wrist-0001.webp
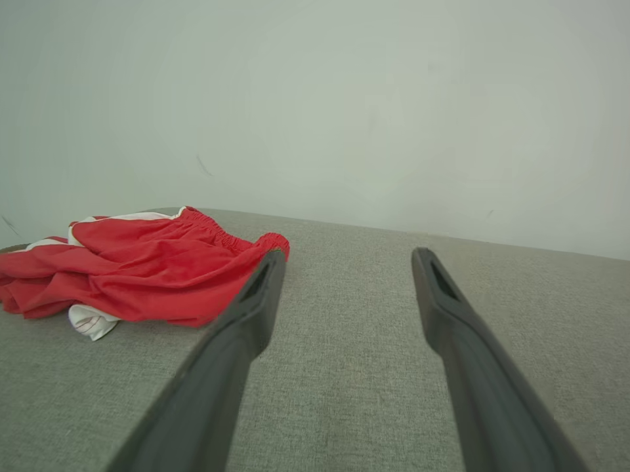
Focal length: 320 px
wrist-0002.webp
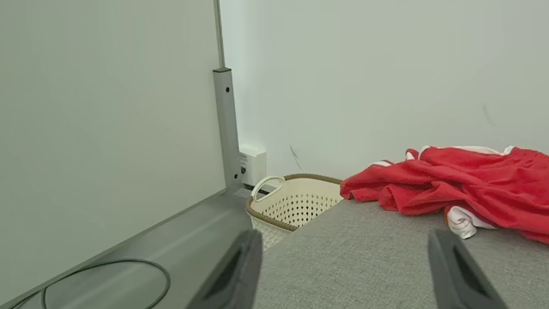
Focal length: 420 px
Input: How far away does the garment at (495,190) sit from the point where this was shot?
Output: roughly 33.5 cm
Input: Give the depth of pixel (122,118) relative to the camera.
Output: roughly 83.1 cm
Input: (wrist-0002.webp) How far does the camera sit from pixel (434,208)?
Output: roughly 37.5 cm
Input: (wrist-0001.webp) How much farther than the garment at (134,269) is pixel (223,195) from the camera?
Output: roughly 37.9 cm
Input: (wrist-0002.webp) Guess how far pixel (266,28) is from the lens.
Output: roughly 98.4 cm
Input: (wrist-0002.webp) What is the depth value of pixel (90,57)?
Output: roughly 76.7 cm
